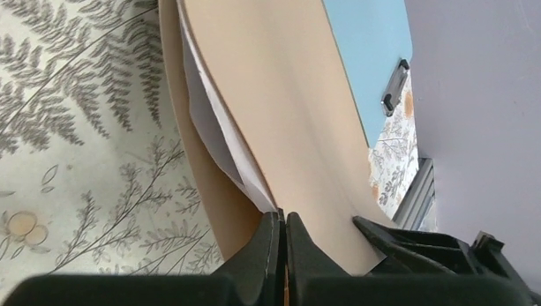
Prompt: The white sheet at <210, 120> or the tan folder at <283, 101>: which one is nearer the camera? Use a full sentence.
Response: Of the white sheet at <210, 120> and the tan folder at <283, 101>, nearest the camera position is the white sheet.

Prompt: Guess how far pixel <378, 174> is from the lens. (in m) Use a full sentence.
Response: Looking through the camera, pixel <378, 174> is about 0.473m away.

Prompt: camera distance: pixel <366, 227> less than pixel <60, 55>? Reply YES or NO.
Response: NO

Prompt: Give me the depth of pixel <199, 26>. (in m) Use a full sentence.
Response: Pixel <199, 26> sits 0.212m from the camera.

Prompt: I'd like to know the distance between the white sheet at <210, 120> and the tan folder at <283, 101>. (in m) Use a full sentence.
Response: The distance from the white sheet at <210, 120> to the tan folder at <283, 101> is 0.108m.

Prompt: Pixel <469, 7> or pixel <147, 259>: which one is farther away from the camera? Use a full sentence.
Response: Comparing pixel <147, 259> and pixel <469, 7>, the more distant object is pixel <469, 7>.

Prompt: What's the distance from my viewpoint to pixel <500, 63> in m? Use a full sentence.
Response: The estimated depth of pixel <500, 63> from the camera is 0.560m.

